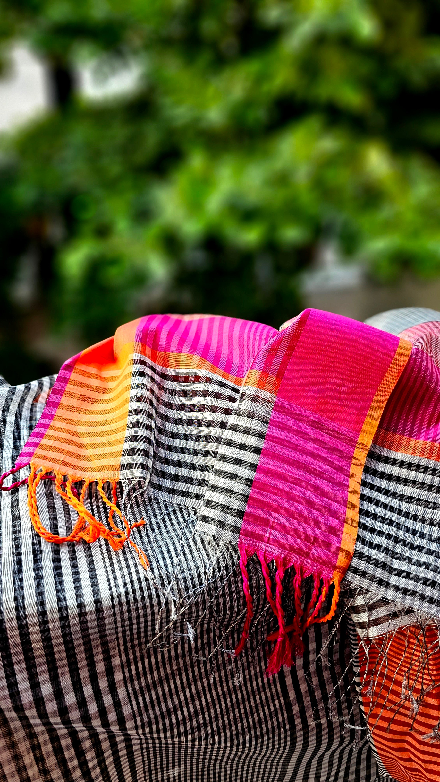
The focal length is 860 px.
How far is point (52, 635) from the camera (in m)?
0.616
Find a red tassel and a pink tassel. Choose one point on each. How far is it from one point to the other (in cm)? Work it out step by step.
Red tassel: pixel (283, 636), depth ≈ 64.1 cm
Pink tassel: pixel (248, 601), depth ≈ 63.7 cm
Offset across the image ≈ 3.8 cm
Depth offset = 64.1 - 63.7 = 0.4 cm
Total distance = √(offset across the image² + depth offset²) = √(3.8² + 0.4²) = 3.8 cm
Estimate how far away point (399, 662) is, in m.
0.655
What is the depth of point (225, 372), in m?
0.707
